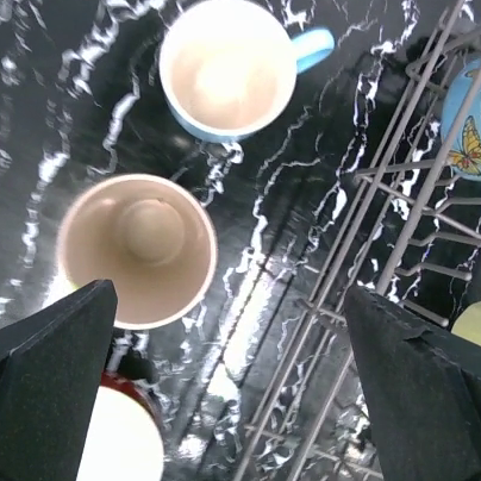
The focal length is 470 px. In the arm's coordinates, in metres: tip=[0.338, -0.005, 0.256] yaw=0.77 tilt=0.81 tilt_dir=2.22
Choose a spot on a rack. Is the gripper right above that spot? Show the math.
Rack: pixel (328, 474)
Where the gripper would land: (204, 255)
Gap right in the image: about 0.124 m
Gap up in the image: about -0.217 m
Image right, in the arm's axes = (cos(yaw), sin(yaw)) = (cos(0.77), sin(0.77)) = (0.718, 0.696)
Image up, in the arm's axes = (-sin(yaw), cos(yaw)) = (-0.696, 0.718)
Move = gap right * image right + gap up * image up = 0.124 * (0.718, 0.696) + (-0.217) * (-0.696, 0.718) = (0.240, -0.070) m
New position = tip + move = (0.338, -0.005) + (0.240, -0.070) = (0.578, -0.075) m
Distance to move = sqrt(0.240^2 + (-0.070)^2) = 0.250 m
Lined up (within 0.02 m)? 0.250 >= 0.02, so no
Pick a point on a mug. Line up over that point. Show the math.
Mug: pixel (230, 63)
Where the gripper would land: (204, 255)
Gap right in the image: about 0.024 m
Gap up in the image: about 0.138 m
Image right, in the arm's axes = (cos(yaw), sin(yaw)) = (cos(0.77), sin(0.77)) = (0.718, 0.696)
Image up, in the arm's axes = (-sin(yaw), cos(yaw)) = (-0.696, 0.718)
Move = gap right * image right + gap up * image up = 0.024 * (0.718, 0.696) + 0.138 * (-0.696, 0.718) = (-0.079, 0.116) m
New position = tip + move = (0.338, -0.005) + (-0.079, 0.116) = (0.259, 0.111) m
Distance to move = sqrt((-0.079)^2 + 0.116^2) = 0.140 m
Lined up already (within 0.02 m)? 0.140 >= 0.02, so no
